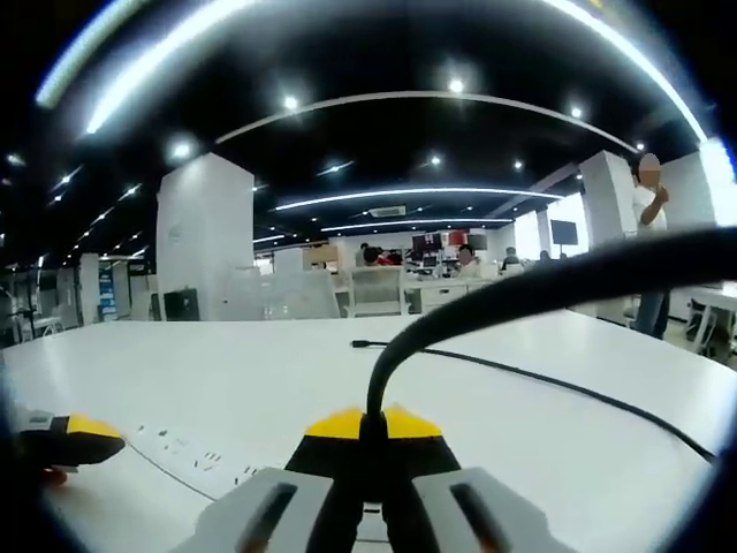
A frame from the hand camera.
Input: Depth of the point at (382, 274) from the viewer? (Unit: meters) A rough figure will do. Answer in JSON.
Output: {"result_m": 2.0}
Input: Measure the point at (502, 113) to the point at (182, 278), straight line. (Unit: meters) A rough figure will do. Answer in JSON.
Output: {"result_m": 4.5}
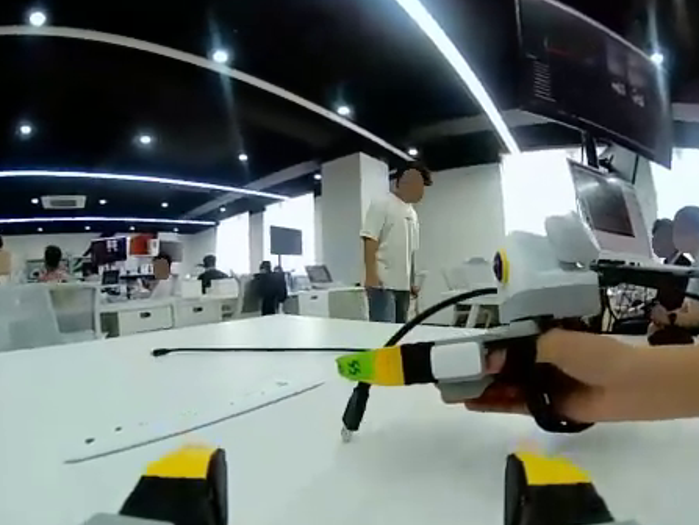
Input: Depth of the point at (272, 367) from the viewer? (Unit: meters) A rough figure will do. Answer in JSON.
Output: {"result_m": 0.4}
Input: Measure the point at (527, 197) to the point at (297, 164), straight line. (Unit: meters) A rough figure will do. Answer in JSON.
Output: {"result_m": 3.7}
